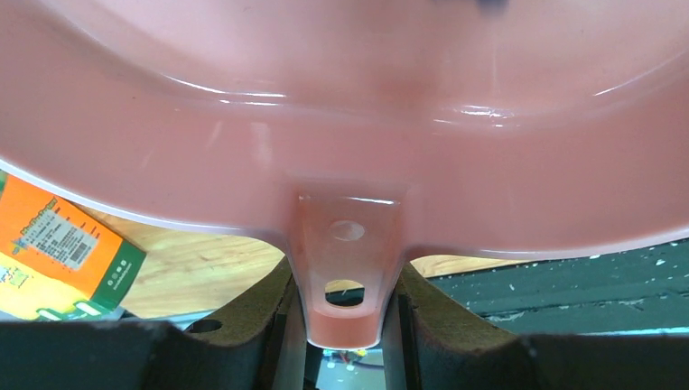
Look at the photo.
Question: Is the surface at (294, 376) nearer the camera than the surface at (469, 296), or is it the reverse?
a) the surface at (294, 376)
b) the surface at (469, 296)
Answer: a) the surface at (294, 376)

Question: Give an estimate of the distance between the surface at (588, 291) and the surface at (449, 320).
a) 148 millimeters
b) 36 millimeters
c) 302 millimeters
d) 73 millimeters
Answer: c) 302 millimeters

Question: What is the depth value of the surface at (449, 320)?
a) 22 millimeters
b) 41 millimeters
c) 79 millimeters
Answer: c) 79 millimeters

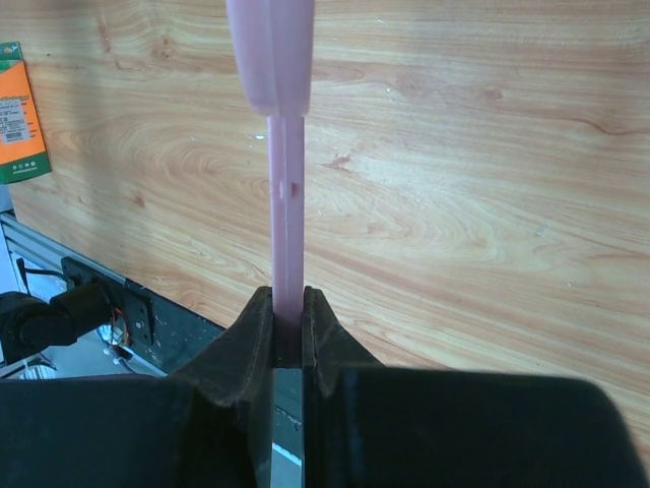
Question: Is the surface at (220, 153) nearer the camera than the surface at (18, 212), or is it the reverse?
a) the surface at (18, 212)
b) the surface at (220, 153)
Answer: b) the surface at (220, 153)

Question: Give an estimate of the distance between the surface at (620, 344) and the surface at (205, 310).
a) 116 millimeters
b) 367 millimeters
c) 206 millimeters
Answer: b) 367 millimeters

Question: What is the depth value of the surface at (103, 249)?
a) 774 millimeters
b) 552 millimeters
c) 394 millimeters
d) 1085 millimeters
Answer: b) 552 millimeters

